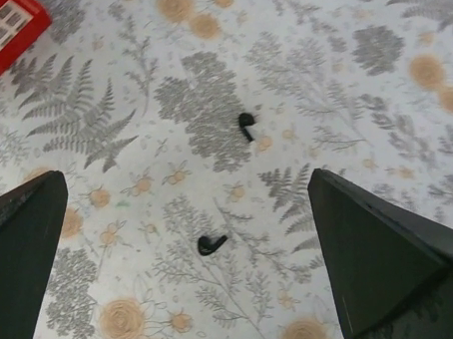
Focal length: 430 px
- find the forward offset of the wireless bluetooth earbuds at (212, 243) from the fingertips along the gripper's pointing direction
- 9.9 centimeters
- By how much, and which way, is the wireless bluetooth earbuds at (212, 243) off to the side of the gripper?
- 2.2 centimeters to the right
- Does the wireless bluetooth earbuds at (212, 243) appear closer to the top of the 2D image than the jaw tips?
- no
